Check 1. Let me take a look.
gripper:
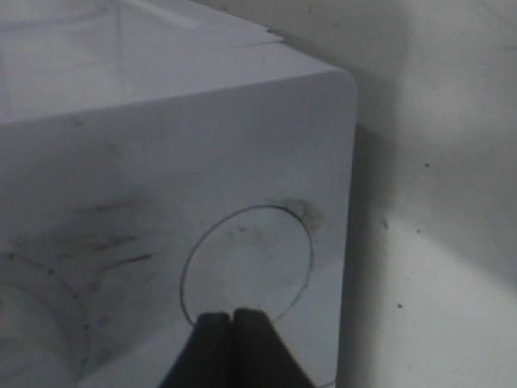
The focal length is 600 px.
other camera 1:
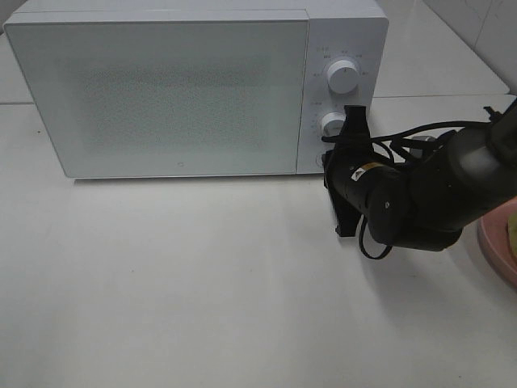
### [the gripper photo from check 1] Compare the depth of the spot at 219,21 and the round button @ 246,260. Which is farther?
The spot at 219,21.

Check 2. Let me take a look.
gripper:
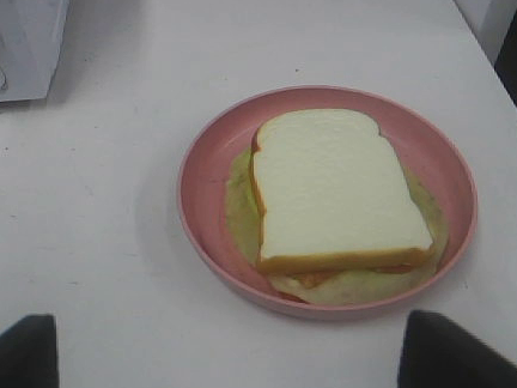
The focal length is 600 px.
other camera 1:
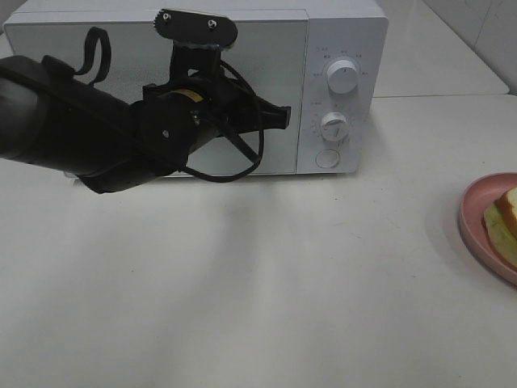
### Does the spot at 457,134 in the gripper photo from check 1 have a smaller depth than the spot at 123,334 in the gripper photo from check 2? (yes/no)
Yes.

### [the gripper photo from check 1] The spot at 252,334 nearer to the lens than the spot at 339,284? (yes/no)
Yes.

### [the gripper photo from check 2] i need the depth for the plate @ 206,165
Approx. 45.9 cm.

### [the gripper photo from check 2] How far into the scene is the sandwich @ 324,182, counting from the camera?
Approx. 40.0 cm.

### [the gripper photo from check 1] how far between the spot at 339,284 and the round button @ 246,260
Approx. 3.1 cm.

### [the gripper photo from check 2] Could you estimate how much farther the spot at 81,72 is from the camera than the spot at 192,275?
Approx. 14.3 cm.

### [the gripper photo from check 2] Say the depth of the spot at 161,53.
Approx. 57.6 cm.

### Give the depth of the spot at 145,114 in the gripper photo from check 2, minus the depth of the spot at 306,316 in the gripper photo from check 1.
36.1 cm.

